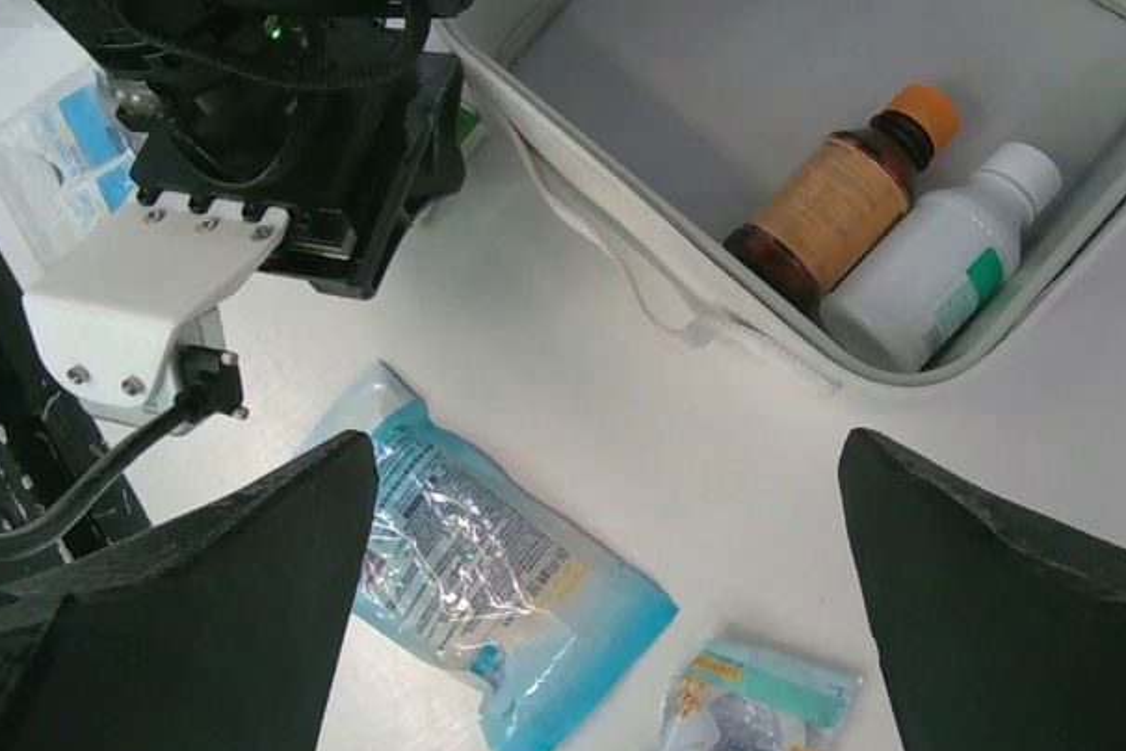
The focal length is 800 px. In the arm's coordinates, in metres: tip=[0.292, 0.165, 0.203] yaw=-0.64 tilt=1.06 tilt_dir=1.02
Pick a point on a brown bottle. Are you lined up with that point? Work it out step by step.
Brown bottle: at (842, 196)
Where the gripper would land, going straight down: (678, 469)
Offset right in the image ~ 0.067 m
Offset up in the image ~ 0.101 m
Image right, in the arm's axes = (cos(yaw), sin(yaw)) = (cos(-0.64), sin(-0.64)) = (0.802, -0.597)
Image up, in the arm's axes = (-sin(yaw), cos(yaw)) = (0.597, 0.802)
Move = offset right * image right + offset up * image up = 0.067 * (0.802, -0.597) + 0.101 * (0.597, 0.802) = (0.114, 0.041) m
Target = tip + move = (0.292, 0.165) + (0.114, 0.041) = (0.406, 0.206) m
Length of the move = sqrt(0.114**2 + 0.041**2) = 0.121 m
Lined up (within 0.02 m)? 0.121 >= 0.02, so no
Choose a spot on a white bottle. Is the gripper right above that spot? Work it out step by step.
White bottle: at (937, 264)
Where the gripper would land, going straight down: (678, 469)
Offset right in the image ~ 0.099 m
Offset up in the image ~ 0.073 m
Image right, in the arm's axes = (cos(yaw), sin(yaw)) = (cos(-0.64), sin(-0.64)) = (0.802, -0.597)
Image up, in the arm's axes = (-sin(yaw), cos(yaw)) = (0.597, 0.802)
Move = offset right * image right + offset up * image up = 0.099 * (0.802, -0.597) + 0.073 * (0.597, 0.802) = (0.123, -0.001) m
Target = tip + move = (0.292, 0.165) + (0.123, -0.001) = (0.415, 0.164) m
Length of the move = sqrt(0.123**2 + (-0.001)**2) = 0.123 m
Lined up (within 0.02 m)? 0.123 >= 0.02, so no
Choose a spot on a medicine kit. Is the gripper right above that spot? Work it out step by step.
Medicine kit: at (863, 21)
Where the gripper would land, going straight down: (678, 469)
Offset right in the image ~ 0.086 m
Offset up in the image ~ 0.199 m
Image right, in the arm's axes = (cos(yaw), sin(yaw)) = (cos(-0.64), sin(-0.64)) = (0.802, -0.597)
Image up, in the arm's axes = (-sin(yaw), cos(yaw)) = (0.597, 0.802)
Move = offset right * image right + offset up * image up = 0.086 * (0.802, -0.597) + 0.199 * (0.597, 0.802) = (0.188, 0.108) m
Target = tip + move = (0.292, 0.165) + (0.188, 0.108) = (0.480, 0.273) m
Length of the move = sqrt(0.188**2 + 0.108**2) = 0.217 m
Lined up (within 0.02 m)? 0.217 >= 0.02, so no
